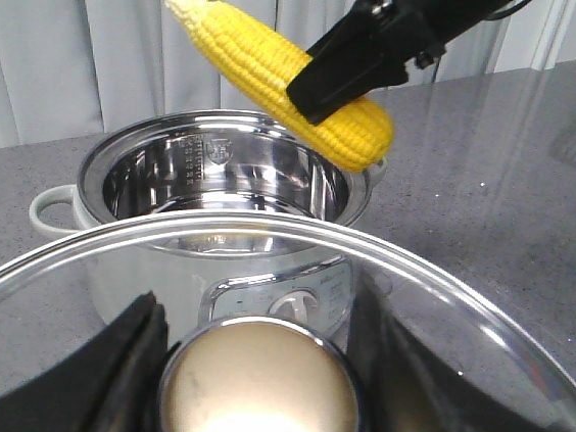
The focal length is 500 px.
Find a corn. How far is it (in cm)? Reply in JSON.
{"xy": [252, 55], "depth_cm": 32.3}
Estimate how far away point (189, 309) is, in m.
0.32
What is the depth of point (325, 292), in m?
0.32
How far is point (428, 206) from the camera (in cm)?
63.3
